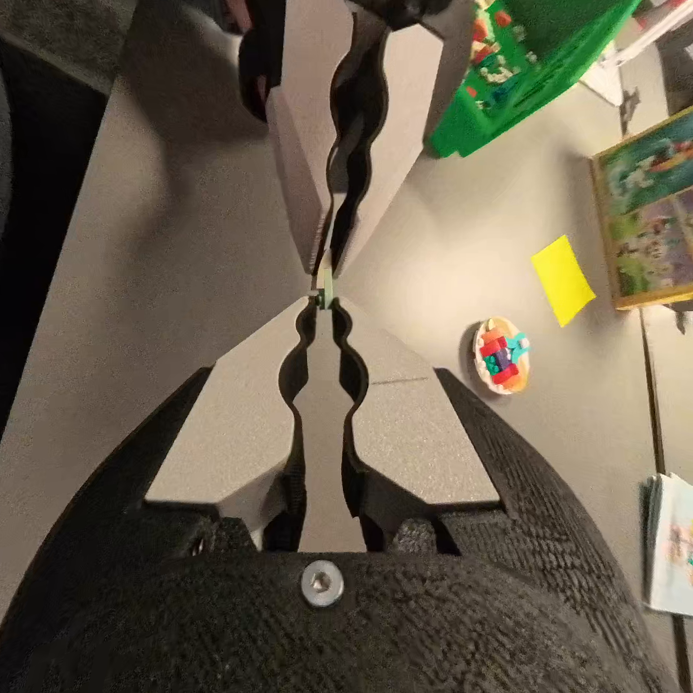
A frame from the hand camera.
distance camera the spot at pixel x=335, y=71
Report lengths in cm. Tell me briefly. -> Estimated at 12.5 centimetres.
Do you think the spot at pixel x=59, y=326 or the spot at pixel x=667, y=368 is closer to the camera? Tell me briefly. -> The spot at pixel x=59, y=326 is closer.
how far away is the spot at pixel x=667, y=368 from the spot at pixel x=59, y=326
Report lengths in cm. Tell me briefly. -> Looks like 63.6 centimetres.
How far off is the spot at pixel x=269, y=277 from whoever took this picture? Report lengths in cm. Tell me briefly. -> Estimated at 21.6 centimetres.
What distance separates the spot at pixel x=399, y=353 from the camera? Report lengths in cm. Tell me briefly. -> Approximately 10.3 centimetres.
